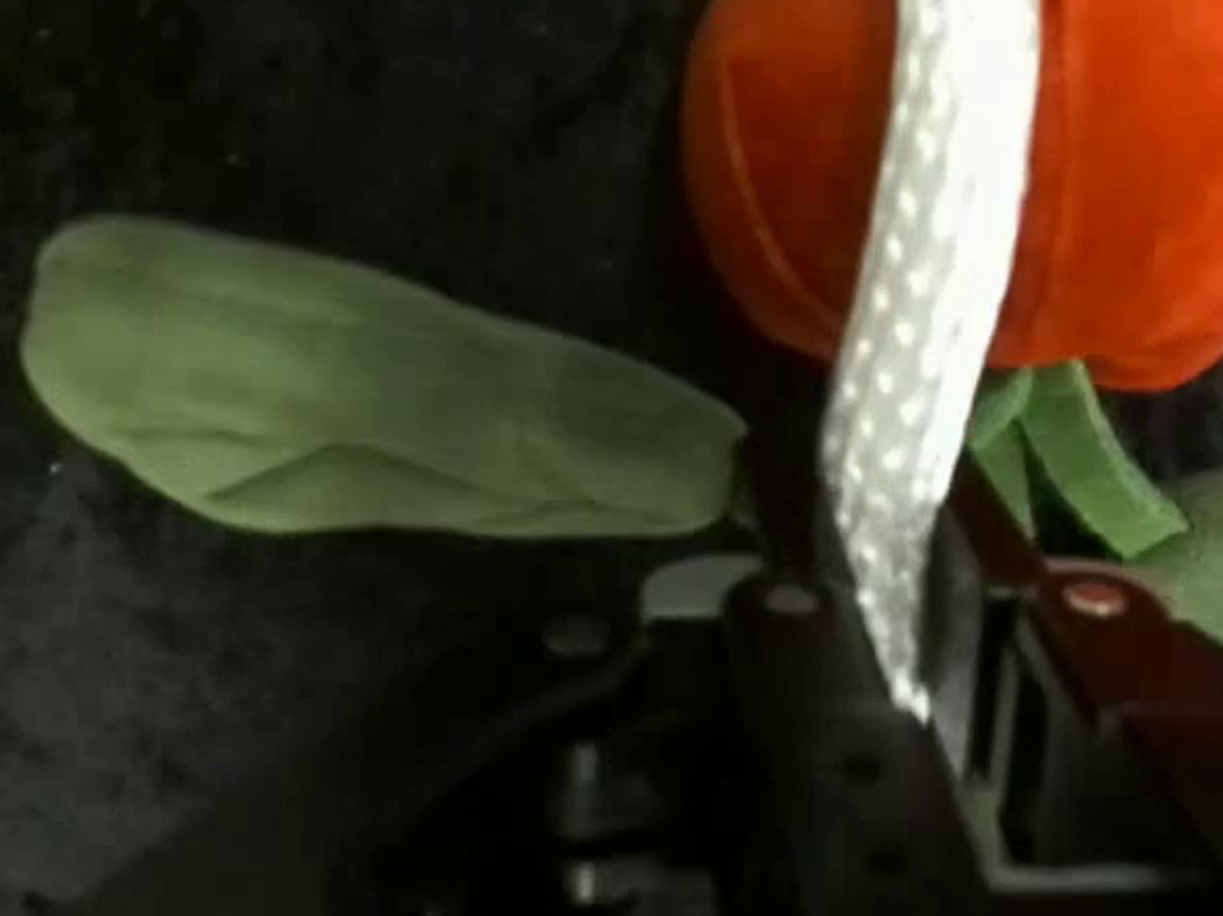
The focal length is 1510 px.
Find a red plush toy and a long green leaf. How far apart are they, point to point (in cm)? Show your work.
Red plush toy: pixel (1174, 112), depth ≈ 17.0 cm
Long green leaf: pixel (375, 394), depth ≈ 18.5 cm
Gap across the image ≈ 9.8 cm
Depth gap = 18.5 - 17.0 = 1.5 cm
Total distance = √(gap across the image² + depth gap²) = √(9.8² + 1.5²) = 9.9 cm
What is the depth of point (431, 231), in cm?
20.7
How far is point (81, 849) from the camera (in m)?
0.203
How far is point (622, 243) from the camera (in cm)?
21.4
